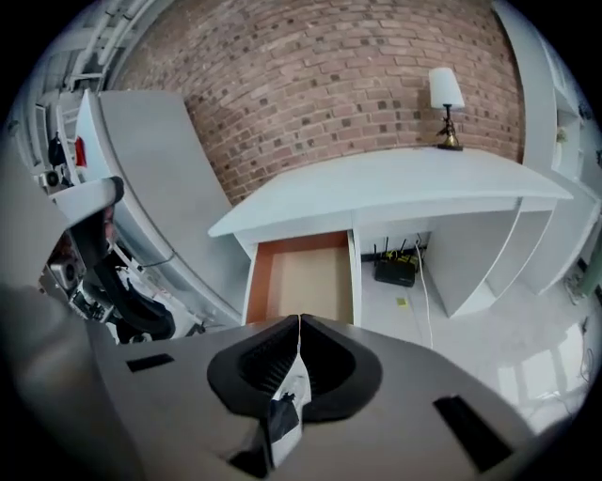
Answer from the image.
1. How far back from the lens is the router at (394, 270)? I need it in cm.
88.7cm
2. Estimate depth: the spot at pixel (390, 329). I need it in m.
0.641m
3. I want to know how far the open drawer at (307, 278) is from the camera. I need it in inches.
17.6in
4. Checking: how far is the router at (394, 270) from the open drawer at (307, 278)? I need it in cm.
77.5cm
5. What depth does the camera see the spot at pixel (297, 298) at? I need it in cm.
42.8cm
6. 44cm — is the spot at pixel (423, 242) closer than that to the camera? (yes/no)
no
